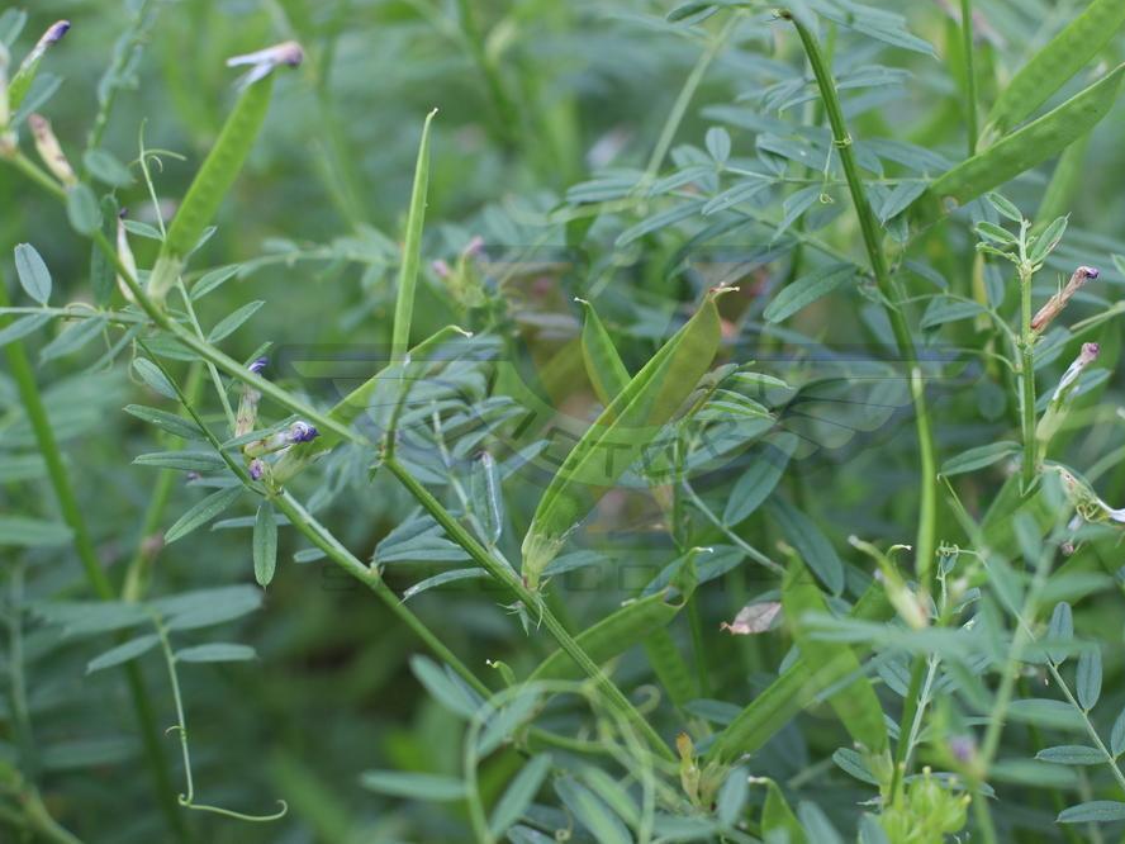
[INFO] the green stem near (406,483) z distance from camera: 11.1 inches
[INFO] camera range to the slender stem near (889,308): 13.1 inches
[INFO] depth at pixel (15,598): 16.1 inches
[INFO] pixel (1036,84) range from camera: 12.8 inches
[INFO] pixel (360,413) depth value: 11.9 inches
